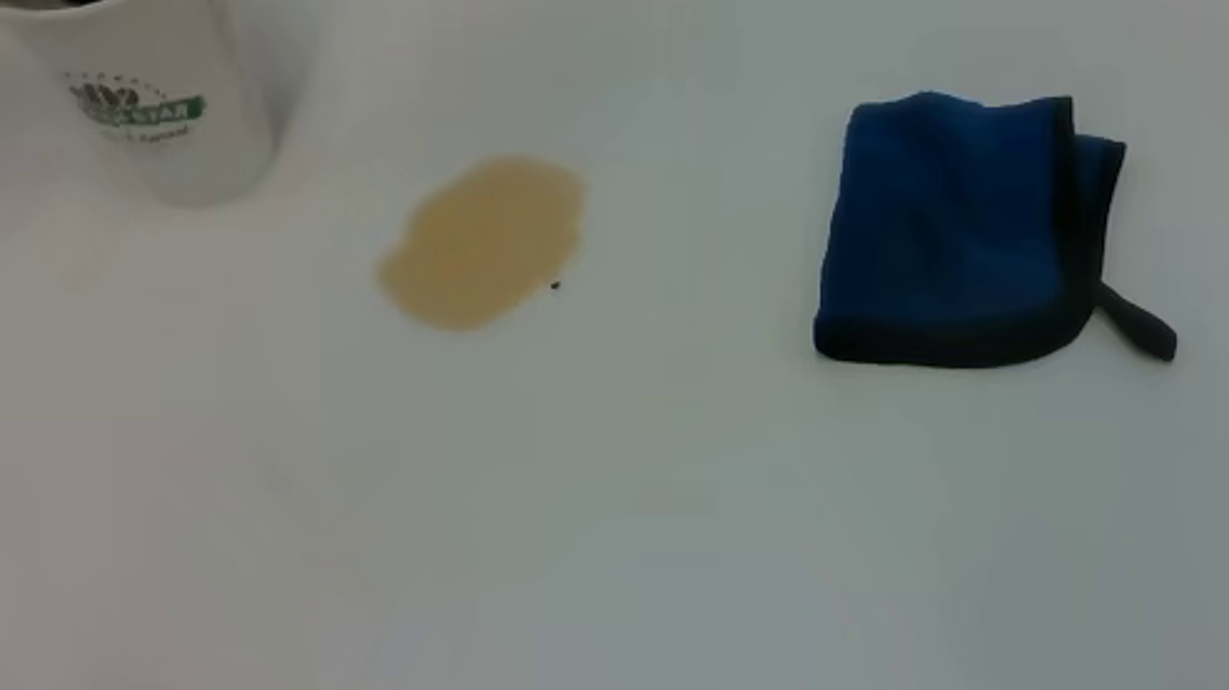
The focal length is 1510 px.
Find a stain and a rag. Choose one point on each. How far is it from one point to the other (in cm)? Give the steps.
Stain: at (484, 240), depth ≈ 62.2 cm
Rag: at (961, 225), depth ≈ 59.1 cm
Gap across the image ≈ 19.1 cm
Depth gap = 62.2 - 59.1 = 3.1 cm
Distance = √(gap across the image² + depth gap²) = √(19.1² + 3.1²) = 19.3 cm
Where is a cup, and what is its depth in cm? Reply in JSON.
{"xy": [148, 78], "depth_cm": 57.8}
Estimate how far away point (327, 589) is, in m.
0.537
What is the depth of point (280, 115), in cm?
66.8
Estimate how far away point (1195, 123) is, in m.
0.630
